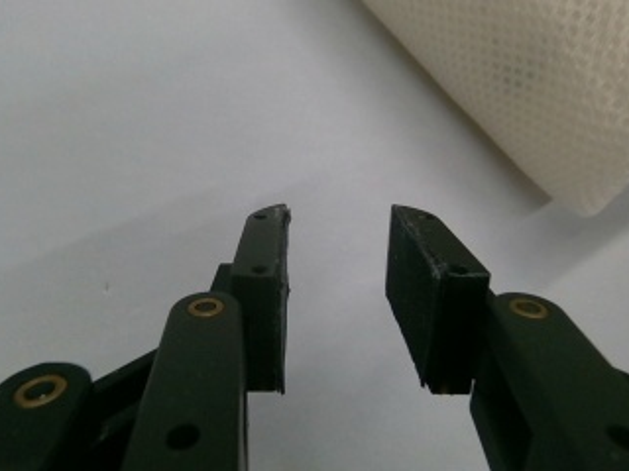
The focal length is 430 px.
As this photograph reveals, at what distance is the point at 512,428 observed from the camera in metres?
0.070

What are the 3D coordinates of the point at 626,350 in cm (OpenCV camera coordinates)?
(12.7, 4.7, 17.9)

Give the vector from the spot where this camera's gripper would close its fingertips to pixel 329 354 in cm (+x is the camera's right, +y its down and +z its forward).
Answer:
(0.0, 3.8, 3.3)

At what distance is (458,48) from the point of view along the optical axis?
170 millimetres

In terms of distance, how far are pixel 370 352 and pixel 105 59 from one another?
149mm

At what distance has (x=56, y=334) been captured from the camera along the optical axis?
124mm

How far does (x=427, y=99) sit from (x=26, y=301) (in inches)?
7.01

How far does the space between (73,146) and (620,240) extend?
0.233m

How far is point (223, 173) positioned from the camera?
0.158m

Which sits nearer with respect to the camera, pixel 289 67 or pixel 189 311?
pixel 189 311

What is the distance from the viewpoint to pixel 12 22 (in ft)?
0.519

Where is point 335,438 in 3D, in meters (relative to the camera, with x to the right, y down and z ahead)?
(0.006, 0.065, 0.136)

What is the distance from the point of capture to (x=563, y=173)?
0.166 metres

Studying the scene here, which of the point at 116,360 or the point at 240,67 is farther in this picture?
the point at 240,67

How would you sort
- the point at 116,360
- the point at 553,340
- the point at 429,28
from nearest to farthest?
the point at 553,340 → the point at 116,360 → the point at 429,28

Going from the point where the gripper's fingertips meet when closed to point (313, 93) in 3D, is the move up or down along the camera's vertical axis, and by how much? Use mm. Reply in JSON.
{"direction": "up", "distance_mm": 63}

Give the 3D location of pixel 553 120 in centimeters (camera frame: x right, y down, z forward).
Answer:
(8.6, -4.2, 15.7)

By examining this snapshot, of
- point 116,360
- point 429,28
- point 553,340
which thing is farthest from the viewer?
point 429,28

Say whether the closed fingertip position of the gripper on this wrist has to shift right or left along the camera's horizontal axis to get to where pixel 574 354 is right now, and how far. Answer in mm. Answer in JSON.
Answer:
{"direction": "right", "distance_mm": 34}

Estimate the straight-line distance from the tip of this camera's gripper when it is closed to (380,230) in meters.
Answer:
0.059

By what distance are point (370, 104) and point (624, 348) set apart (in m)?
0.146

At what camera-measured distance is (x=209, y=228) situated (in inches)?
5.84

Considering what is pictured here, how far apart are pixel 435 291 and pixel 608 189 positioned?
0.120 m

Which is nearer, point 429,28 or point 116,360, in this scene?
point 116,360

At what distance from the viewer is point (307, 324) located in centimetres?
14.6

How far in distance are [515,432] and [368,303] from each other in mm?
87

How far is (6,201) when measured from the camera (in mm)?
134
